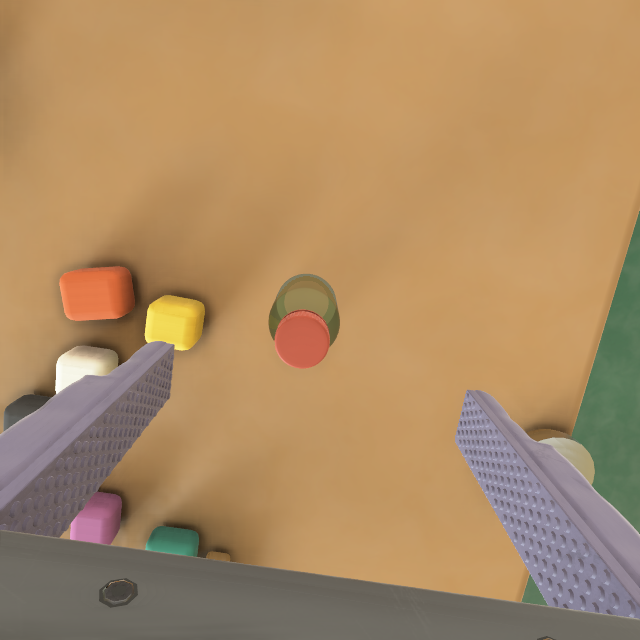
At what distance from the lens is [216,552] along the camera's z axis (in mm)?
335

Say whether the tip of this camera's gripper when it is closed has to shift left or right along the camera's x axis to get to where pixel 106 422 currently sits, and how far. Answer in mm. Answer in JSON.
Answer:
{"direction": "left", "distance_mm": 58}

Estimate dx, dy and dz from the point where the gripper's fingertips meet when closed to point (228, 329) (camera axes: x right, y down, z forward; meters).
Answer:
(-0.055, -0.025, 0.096)

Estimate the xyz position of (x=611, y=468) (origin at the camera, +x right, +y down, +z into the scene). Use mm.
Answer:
(719, 366, 1212)

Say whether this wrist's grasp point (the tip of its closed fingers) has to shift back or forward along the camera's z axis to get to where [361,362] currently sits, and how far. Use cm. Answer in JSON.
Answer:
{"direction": "forward", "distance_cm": 10.1}

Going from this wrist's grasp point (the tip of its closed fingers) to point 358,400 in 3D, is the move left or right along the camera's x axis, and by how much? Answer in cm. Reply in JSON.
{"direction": "right", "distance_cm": 2.5}

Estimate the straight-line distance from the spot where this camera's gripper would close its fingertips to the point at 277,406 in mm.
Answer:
113

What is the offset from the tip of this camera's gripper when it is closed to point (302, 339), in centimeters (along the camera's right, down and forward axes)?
(-0.7, -2.2, 0.4)

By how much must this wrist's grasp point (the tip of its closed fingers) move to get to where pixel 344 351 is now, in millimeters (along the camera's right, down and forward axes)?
(16, -11, 99)

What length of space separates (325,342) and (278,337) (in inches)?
0.80

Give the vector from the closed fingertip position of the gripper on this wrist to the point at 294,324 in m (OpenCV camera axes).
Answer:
(-0.010, -0.029, 0.003)

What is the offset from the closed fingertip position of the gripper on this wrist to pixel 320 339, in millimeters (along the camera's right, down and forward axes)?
(1, -22, 4)

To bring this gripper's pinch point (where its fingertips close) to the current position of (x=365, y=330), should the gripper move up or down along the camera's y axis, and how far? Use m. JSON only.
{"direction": "up", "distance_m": 0.024}

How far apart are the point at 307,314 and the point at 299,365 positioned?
2.2 cm

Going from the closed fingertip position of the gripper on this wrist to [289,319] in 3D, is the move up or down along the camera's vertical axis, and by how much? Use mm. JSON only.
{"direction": "up", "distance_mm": 31}

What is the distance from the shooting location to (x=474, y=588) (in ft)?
1.134

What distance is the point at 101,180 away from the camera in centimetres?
28.1

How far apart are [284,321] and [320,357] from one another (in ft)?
0.072

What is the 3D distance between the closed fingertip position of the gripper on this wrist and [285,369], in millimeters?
104

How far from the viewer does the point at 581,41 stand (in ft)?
0.873
